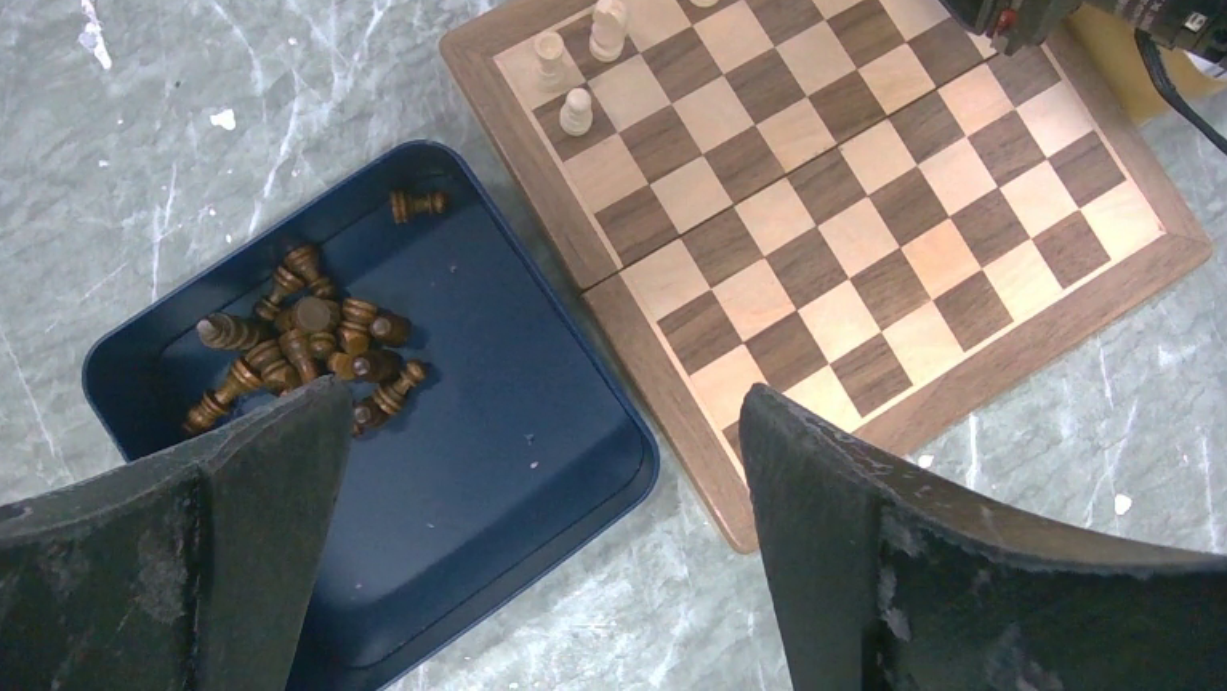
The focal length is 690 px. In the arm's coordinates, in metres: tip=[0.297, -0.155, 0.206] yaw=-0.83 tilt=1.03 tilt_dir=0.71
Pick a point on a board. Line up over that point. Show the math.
Board: pixel (859, 206)
Going straight down, the gripper lands at: (538, 401)
Error right in the image ≈ 0.155 m
Error up in the image ≈ 0.097 m
Image right, in the arm's axes = (cos(yaw), sin(yaw)) = (cos(-0.83), sin(-0.83)) = (0.675, -0.738)
Image up, in the arm's axes = (-sin(yaw), cos(yaw)) = (0.738, 0.675)
Move = error right × image right + error up × image up = 0.155 × (0.675, -0.738) + 0.097 × (0.738, 0.675) = (0.176, -0.049) m
New position = tip + move = (0.297, -0.155) + (0.176, -0.049) = (0.473, -0.204) m
Distance to move = √(0.176² + (-0.049)²) = 0.183 m
Lined up before the move (within 0.02 m)? 0.183 ≥ 0.02, so no
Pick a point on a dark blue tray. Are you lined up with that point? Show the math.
Dark blue tray: pixel (510, 465)
Going straight down, the gripper lands at: (538, 401)
Error right in the image ≈ -0.013 m
Error up in the image ≈ -0.031 m
Image right, in the arm's axes = (cos(yaw), sin(yaw)) = (cos(-0.83), sin(-0.83)) = (0.675, -0.738)
Image up, in the arm's axes = (-sin(yaw), cos(yaw)) = (0.738, 0.675)
Move = error right × image right + error up × image up = -0.013 × (0.675, -0.738) + (-0.031) × (0.738, 0.675) = (-0.032, -0.011) m
New position = tip + move = (0.297, -0.155) + (-0.032, -0.011) = (0.265, -0.166) m
Distance to move = √((-0.032)² + (-0.011)²) = 0.034 m
Lined up (within 0.02 m)? 0.034 ≥ 0.02, so no
